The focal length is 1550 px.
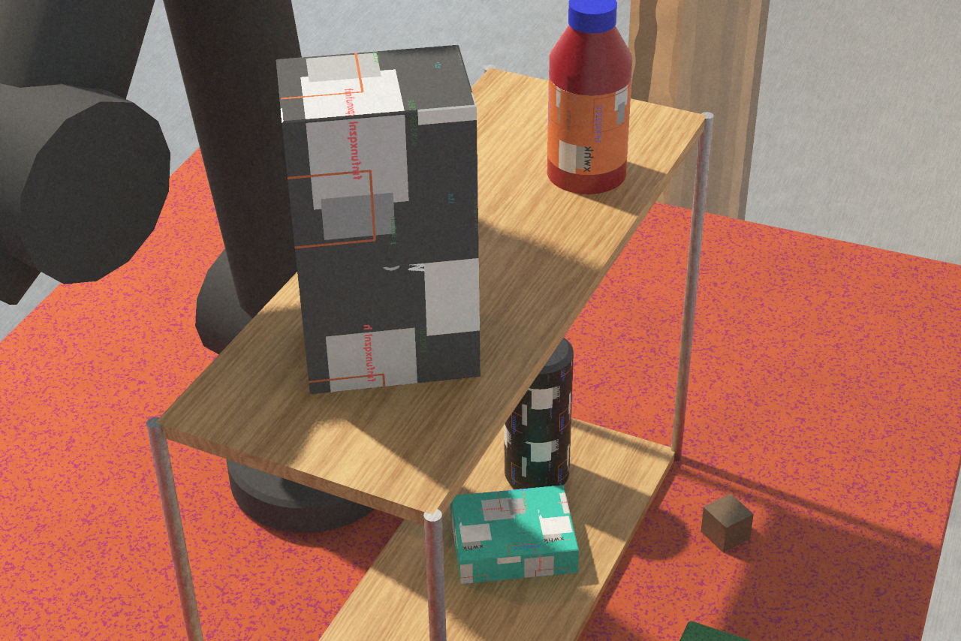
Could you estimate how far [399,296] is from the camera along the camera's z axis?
823 millimetres

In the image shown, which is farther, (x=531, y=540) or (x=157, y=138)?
(x=531, y=540)

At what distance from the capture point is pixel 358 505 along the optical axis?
1224 mm

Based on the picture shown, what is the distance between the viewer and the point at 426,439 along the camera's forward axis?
0.826m

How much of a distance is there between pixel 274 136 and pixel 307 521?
341mm

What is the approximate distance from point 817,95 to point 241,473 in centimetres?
250.8

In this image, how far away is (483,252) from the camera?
3.153 ft

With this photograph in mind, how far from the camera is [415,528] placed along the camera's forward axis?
121.7 cm

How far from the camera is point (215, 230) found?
1.563 metres

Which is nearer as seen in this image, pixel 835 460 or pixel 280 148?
pixel 280 148

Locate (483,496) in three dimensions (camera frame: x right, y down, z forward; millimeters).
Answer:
(2, 138, 1208)

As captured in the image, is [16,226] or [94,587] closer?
[16,226]

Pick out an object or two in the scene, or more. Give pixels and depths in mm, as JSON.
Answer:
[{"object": "cube", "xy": [727, 522], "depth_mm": 1194}]

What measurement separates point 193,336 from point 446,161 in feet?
2.307

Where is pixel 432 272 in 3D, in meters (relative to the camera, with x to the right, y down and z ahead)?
(-0.026, -0.025, 0.817)

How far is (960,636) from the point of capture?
2.239 m

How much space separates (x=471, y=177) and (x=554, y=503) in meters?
0.473

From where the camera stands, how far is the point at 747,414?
1.334m
